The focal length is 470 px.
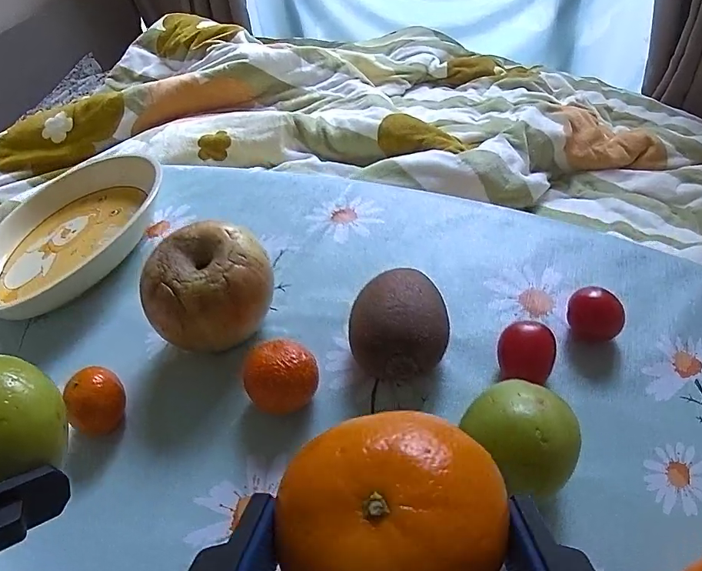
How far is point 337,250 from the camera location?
312mm

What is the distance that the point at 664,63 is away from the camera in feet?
3.313

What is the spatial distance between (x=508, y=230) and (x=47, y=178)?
956mm

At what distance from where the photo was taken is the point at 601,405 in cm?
20.9

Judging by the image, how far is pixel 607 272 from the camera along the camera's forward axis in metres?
0.277

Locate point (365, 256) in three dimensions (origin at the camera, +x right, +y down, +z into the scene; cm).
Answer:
(0.9, -1.9, 30.5)

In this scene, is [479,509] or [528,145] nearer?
[479,509]

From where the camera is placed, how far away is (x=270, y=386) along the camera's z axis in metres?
0.209

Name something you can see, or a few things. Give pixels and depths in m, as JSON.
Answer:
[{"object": "daisy tablecloth", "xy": [654, 415], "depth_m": 0.199}, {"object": "wrinkled brown apple", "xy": [207, 297], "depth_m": 0.220}, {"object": "rumpled flowered quilt", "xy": [387, 114], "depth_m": 0.773}, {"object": "green citrus", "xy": [520, 435], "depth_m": 0.158}, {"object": "kiwi", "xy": [398, 325], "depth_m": 0.216}]

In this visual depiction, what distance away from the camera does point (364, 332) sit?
0.223 m

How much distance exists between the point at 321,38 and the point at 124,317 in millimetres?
1540

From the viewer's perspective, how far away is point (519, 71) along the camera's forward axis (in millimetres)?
1025

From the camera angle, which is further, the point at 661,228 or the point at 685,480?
the point at 661,228

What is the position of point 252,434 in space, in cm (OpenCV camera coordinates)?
(-4.9, 7.1, 21.9)

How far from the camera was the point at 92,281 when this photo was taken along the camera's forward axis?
30.2cm

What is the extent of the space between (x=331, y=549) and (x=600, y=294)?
20.6 centimetres

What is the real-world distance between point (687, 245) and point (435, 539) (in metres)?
0.634

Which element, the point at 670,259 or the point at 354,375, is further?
the point at 670,259
